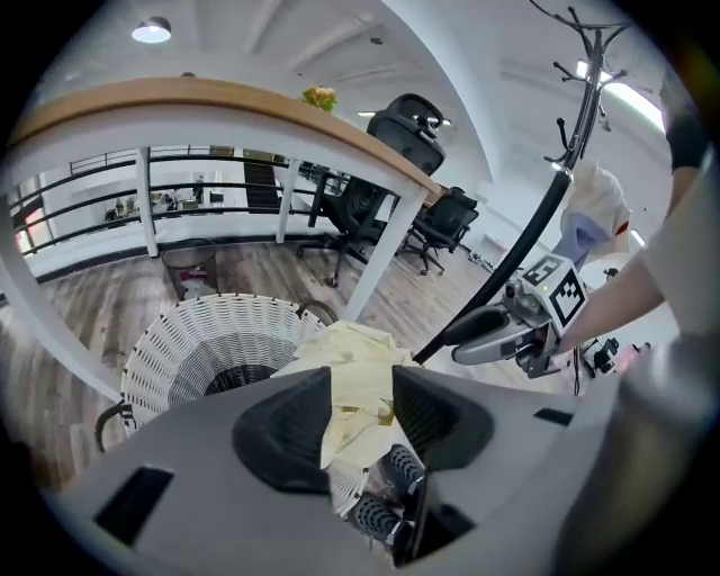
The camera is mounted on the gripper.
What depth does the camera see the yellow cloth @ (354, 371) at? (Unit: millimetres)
Roughly 232 millimetres from the viewpoint.
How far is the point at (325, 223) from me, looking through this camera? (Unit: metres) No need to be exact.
1.65 metres or so.
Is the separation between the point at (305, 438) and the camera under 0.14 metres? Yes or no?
Yes.
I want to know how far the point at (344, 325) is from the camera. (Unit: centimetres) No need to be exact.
29 centimetres, roughly.
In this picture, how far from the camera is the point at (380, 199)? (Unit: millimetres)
The camera is 857 millimetres from the point at (380, 199).
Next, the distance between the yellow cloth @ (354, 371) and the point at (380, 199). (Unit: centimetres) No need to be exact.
I'd say 87 centimetres.
